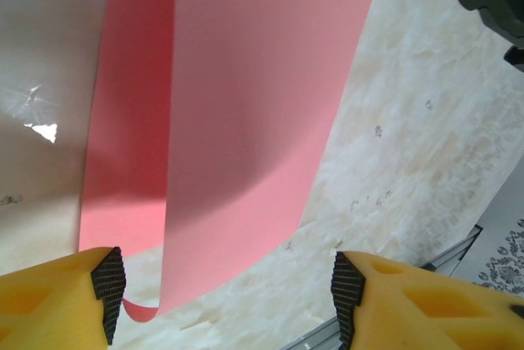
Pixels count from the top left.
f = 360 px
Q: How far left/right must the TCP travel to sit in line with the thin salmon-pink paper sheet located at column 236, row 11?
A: right by 2 millimeters
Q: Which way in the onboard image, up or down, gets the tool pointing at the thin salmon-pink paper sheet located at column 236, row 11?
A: up
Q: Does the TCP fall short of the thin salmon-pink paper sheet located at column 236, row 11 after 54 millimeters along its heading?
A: no
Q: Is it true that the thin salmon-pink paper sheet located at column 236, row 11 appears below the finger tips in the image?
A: no
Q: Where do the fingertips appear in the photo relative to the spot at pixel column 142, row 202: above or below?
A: below
